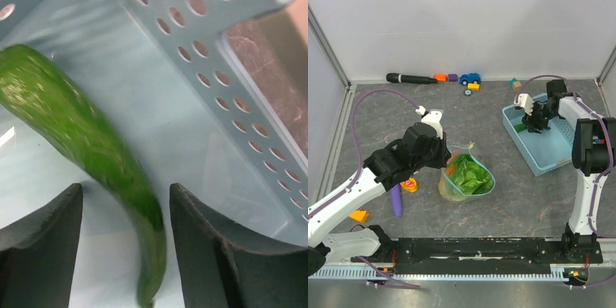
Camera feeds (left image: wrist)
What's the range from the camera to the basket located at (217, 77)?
Approximately 4.6 in.
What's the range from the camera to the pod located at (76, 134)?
Approximately 4.3 in.
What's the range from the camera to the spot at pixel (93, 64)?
Approximately 5.3 in.
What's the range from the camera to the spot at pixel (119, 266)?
Approximately 6.6 in.
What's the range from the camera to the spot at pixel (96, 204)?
Approximately 6.0 in.
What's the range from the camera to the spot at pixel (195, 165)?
Approximately 6.3 in.
